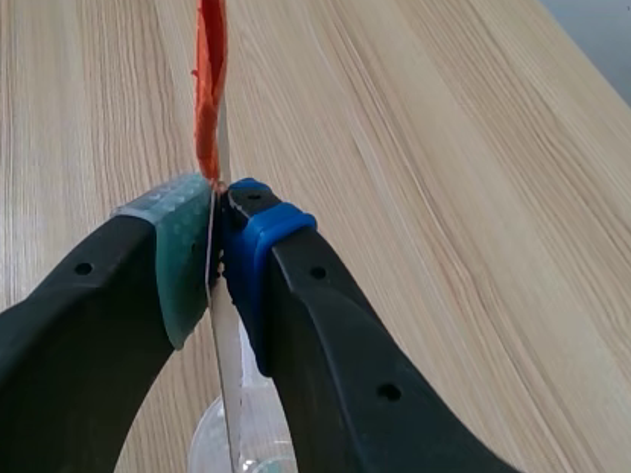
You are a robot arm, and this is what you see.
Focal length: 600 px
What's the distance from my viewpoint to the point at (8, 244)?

Depth: 450 mm.

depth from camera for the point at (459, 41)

600 mm or so.

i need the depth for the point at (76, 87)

It's about 540 mm away.

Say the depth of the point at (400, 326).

Approximately 434 mm.

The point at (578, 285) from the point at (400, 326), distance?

Roughly 141 mm in a straight line.

